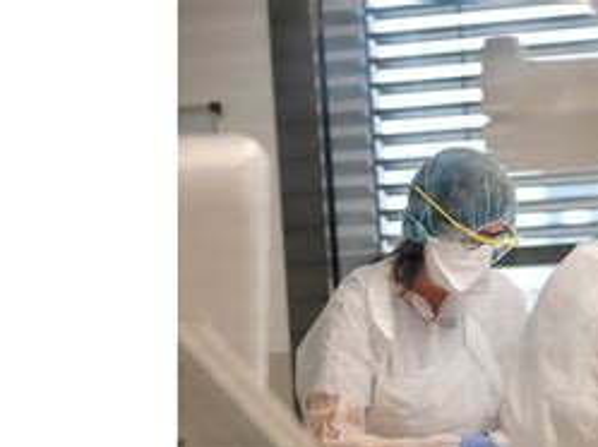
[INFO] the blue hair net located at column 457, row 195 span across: 0.2m.
